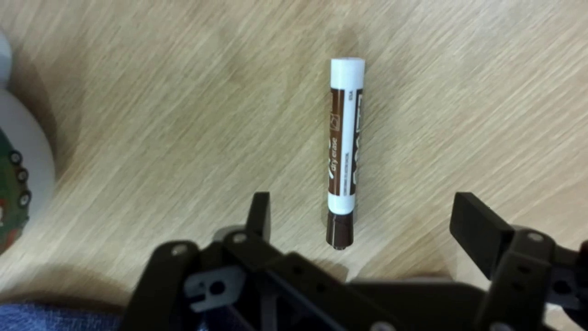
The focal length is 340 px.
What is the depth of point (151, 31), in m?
0.187
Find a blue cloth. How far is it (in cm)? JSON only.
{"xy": [23, 316], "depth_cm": 23.9}
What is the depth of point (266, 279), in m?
0.092
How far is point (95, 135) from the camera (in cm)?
21.0
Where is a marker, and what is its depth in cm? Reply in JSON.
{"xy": [347, 67], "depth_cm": 17.5}
